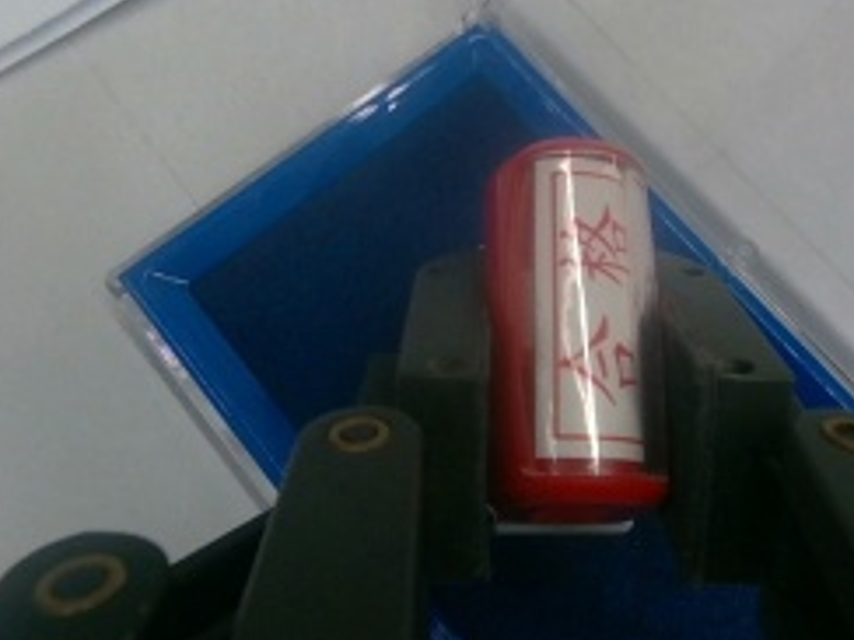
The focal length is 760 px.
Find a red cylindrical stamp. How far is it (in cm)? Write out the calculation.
Pixel: (572, 285)
Opposite edges: (572, 141), (580, 522)
Apparent size = √((580 - 572)² + (522 - 141)²) = 381 px
Physical size ≈ 4.6 cm
Depth = focal length · physical size / apparent size = 760 · 4.6 / 381 = 9.2 cm
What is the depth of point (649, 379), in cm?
8.9
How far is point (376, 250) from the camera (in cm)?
13.4
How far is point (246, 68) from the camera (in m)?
0.16
